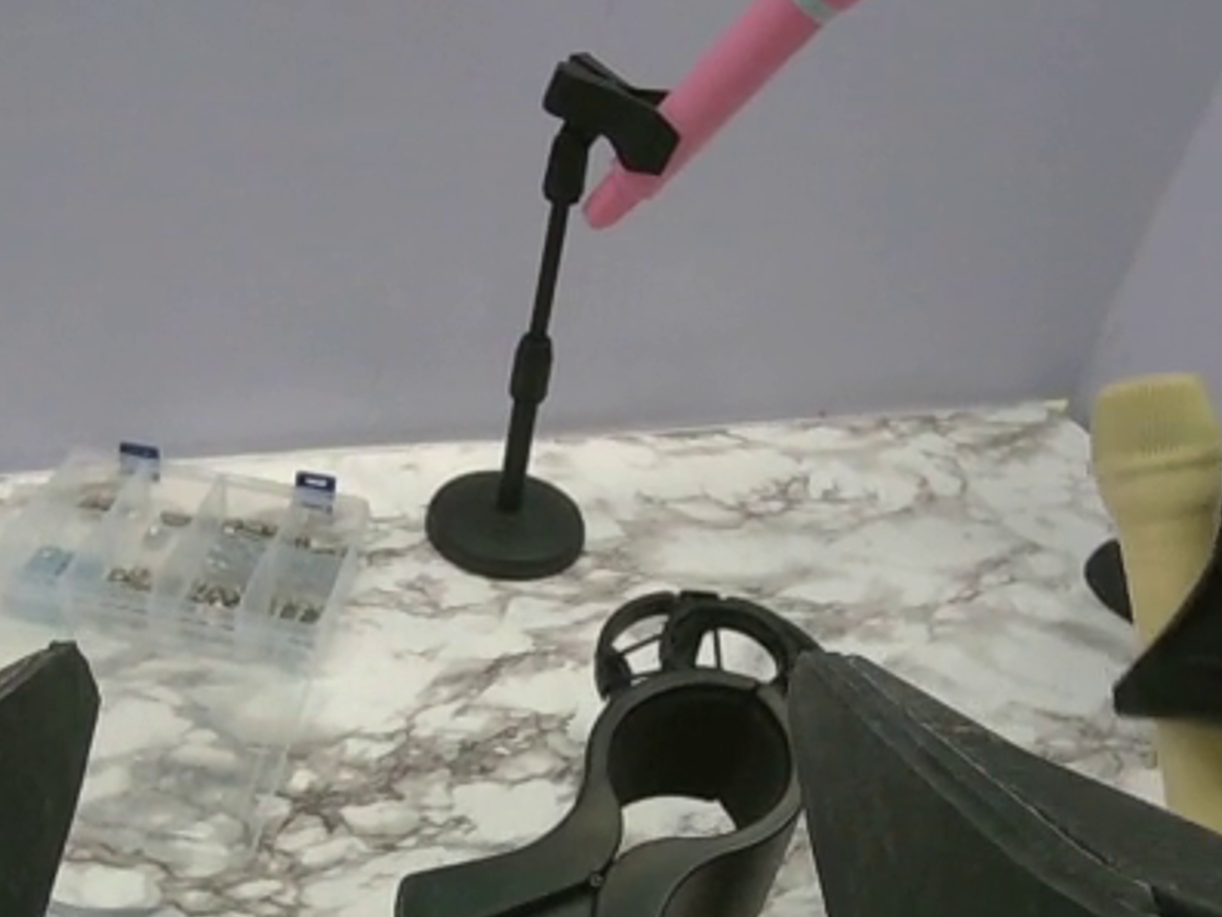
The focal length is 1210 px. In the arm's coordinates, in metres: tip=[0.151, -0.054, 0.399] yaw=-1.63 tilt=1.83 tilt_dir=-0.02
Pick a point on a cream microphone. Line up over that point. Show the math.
Cream microphone: pixel (1158, 441)
Where the gripper would land: below the picture
Offset right in the picture ≈ 0.268 m
Offset up in the picture ≈ 0.278 m
Picture right, in the arm's axes = (cos(yaw), sin(yaw)) = (cos(-1.63), sin(-1.63)) = (-0.059, -0.998)
Picture up, in the arm's axes = (-sin(yaw), cos(yaw)) = (0.998, -0.059)
Move = offset right * picture right + offset up * picture up = 0.268 * (-0.059, -0.998) + 0.278 * (0.998, -0.059) = (0.262, -0.284) m
Target = tip + move = (0.151, -0.054) + (0.262, -0.284) = (0.413, -0.338) m
Length of the move = sqrt(0.262^2 + (-0.284)^2) = 0.386 m
Already lined up (within 0.02 m)? 0.386 >= 0.02, so no
